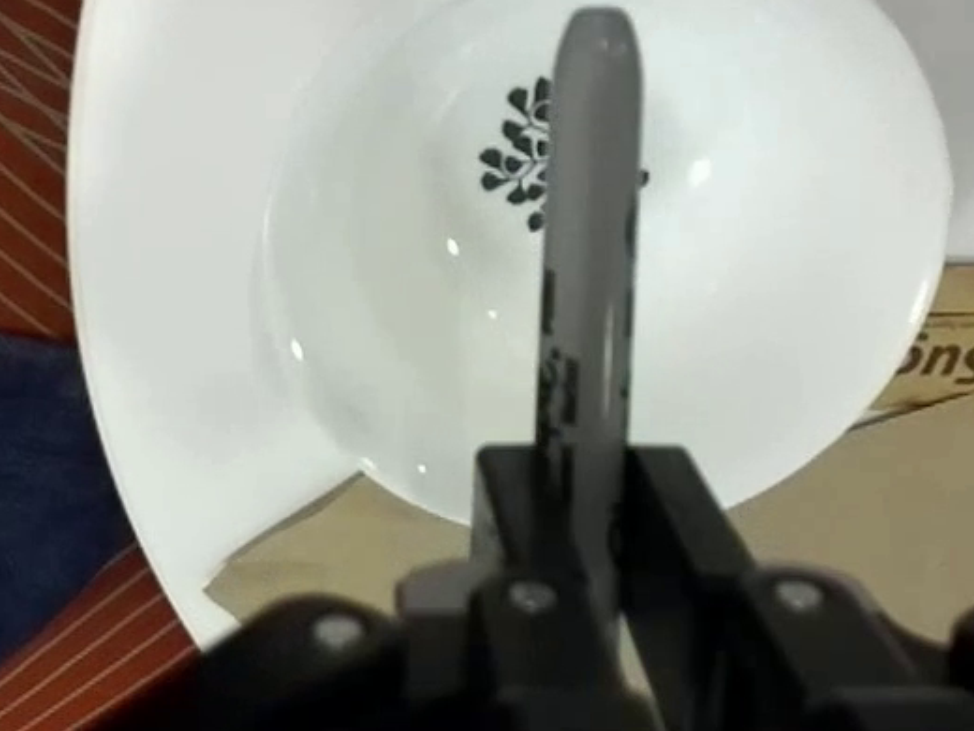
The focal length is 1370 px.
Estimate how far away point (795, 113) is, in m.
0.312
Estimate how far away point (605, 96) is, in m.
0.164
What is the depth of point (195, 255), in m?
0.371
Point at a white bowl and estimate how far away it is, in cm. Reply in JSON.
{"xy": [798, 182], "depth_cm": 32.3}
